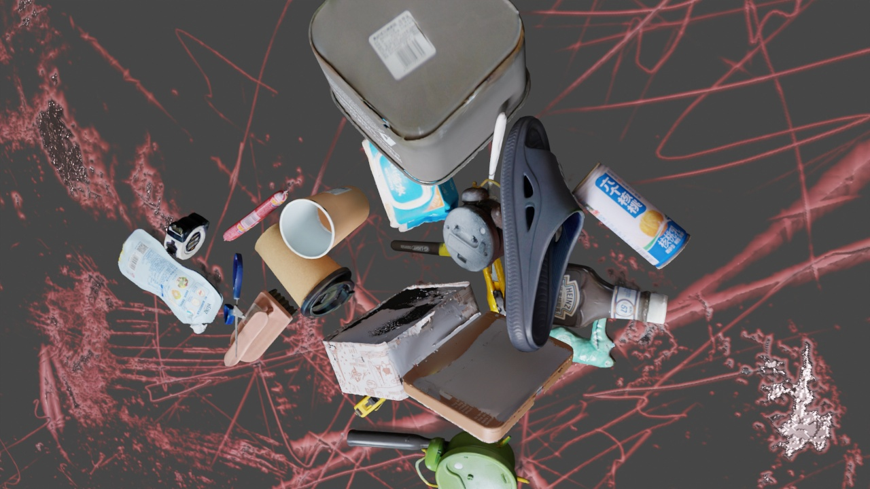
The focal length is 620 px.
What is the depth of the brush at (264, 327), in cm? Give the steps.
Opposite edges: (283, 296), (225, 365)
Actual size across the line of sight ≈ 14.2 cm
Size in pixels = √((283 − 225)² + (365 − 296)²) = 90 px
Depth = focal length × actual size ÷ size in pixels = 620 × 14.2 ÷ 90 = 97.8 cm
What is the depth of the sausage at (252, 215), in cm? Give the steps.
Opposite edges: (224, 240), (289, 189)
Actual size across the line of sight ≈ 12.6 cm
Size in pixels = √((289 − 224)² + (240 − 189)²) = 83 px
Depth = focal length × actual size ÷ size in pixels = 620 × 12.6 ÷ 83 = 94.1 cm
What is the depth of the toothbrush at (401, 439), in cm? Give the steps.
Opposite edges: (347, 435), (444, 441)
Actual size across the line of sight ≈ 15.0 cm
Size in pixels = √((444 − 347)² + (441 − 435)²) = 97 px
Depth = focal length × actual size ÷ size in pixels = 620 × 15.0 ÷ 97 = 95.9 cm
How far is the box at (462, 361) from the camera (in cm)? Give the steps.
Opposite edges: (354, 320), (549, 388)
Actual size across the line of sight ≈ 25.2 cm
Size in pixels = √((549 − 354)² + (388 − 320)²) = 207 px
Depth = focal length × actual size ÷ size in pixels = 620 × 25.2 ÷ 207 = 75.5 cm
